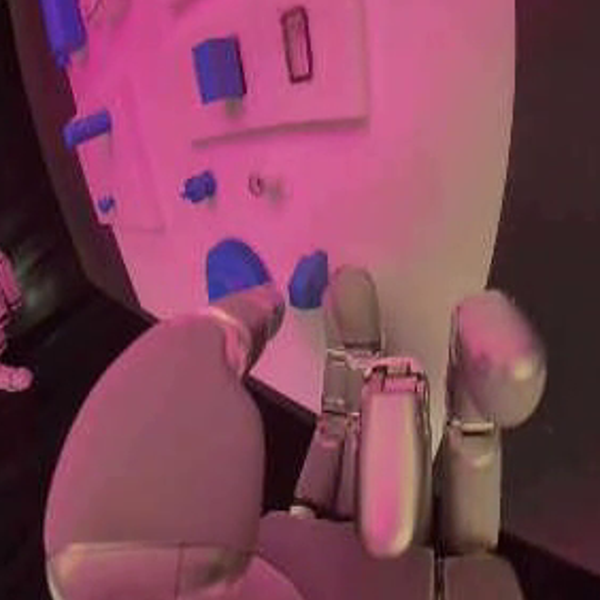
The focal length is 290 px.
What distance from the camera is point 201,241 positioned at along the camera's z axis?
0.698ft

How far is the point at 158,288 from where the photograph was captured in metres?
0.305

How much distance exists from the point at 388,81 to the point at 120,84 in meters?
0.205

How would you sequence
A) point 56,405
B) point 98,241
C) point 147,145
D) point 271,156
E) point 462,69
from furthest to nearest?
point 56,405 > point 98,241 > point 147,145 > point 271,156 > point 462,69

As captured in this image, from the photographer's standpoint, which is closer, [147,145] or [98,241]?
[147,145]

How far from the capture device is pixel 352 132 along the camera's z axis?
0.372ft

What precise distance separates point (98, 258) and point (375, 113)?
50.4cm

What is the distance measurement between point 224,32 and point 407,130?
9.4cm

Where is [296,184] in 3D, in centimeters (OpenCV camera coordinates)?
(-0.1, -4.7, 14.1)

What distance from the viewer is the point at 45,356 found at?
0.871 metres

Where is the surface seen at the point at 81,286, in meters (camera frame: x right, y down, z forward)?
(-0.970, -0.080, 1.059)

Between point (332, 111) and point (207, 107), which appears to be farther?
point (207, 107)

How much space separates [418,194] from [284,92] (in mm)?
66

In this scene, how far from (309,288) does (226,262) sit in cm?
7.0

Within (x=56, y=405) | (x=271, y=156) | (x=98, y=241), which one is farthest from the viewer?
(x=56, y=405)

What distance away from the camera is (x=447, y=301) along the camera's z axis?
0.119 meters

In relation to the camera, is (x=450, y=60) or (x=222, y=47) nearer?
(x=450, y=60)

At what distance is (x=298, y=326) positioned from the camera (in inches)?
7.26

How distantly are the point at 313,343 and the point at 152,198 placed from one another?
165mm

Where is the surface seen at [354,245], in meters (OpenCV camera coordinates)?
(0.026, -0.021, 0.137)

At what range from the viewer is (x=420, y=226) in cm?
11.4

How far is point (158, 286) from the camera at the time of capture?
0.994ft

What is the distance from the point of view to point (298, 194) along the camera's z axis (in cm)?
14.3
